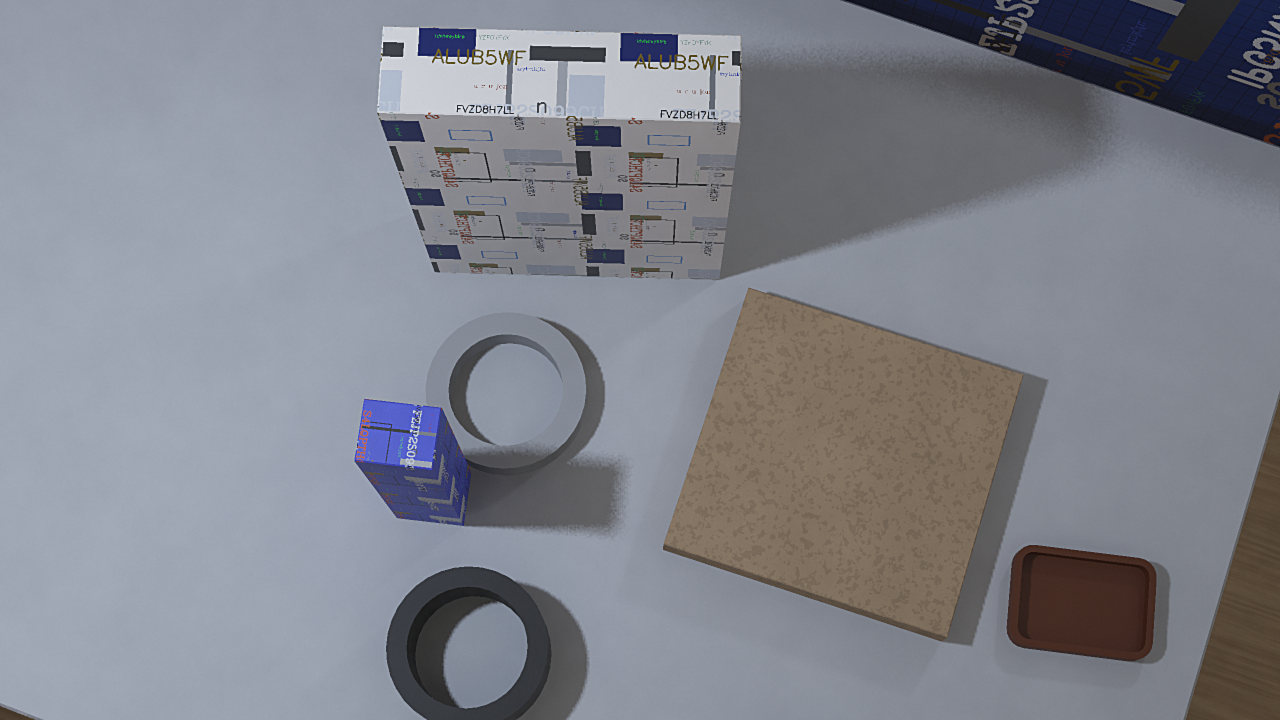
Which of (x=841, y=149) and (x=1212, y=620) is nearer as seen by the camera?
(x=1212, y=620)

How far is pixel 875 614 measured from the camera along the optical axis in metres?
1.218

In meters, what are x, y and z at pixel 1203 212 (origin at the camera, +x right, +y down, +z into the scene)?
(0.390, -0.102, 1.310)

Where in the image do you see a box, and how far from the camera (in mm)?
(413,461), 1069 mm

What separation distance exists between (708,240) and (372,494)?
0.282 m

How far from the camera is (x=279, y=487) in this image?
1.263 m

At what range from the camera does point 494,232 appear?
1.211m

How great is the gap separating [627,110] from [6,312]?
51.8cm

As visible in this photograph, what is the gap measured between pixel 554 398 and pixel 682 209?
18.9cm

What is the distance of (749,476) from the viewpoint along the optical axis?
123.8 centimetres

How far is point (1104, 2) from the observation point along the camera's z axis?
1329 mm

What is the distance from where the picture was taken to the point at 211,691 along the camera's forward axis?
1230mm

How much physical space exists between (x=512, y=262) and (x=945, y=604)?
14.32 inches

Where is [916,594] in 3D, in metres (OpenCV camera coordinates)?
(0.178, 0.151, 1.219)

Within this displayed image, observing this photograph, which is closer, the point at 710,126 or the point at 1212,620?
the point at 710,126

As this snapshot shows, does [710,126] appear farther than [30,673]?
No

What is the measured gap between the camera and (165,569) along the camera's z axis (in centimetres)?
125.0

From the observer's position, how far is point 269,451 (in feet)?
4.164
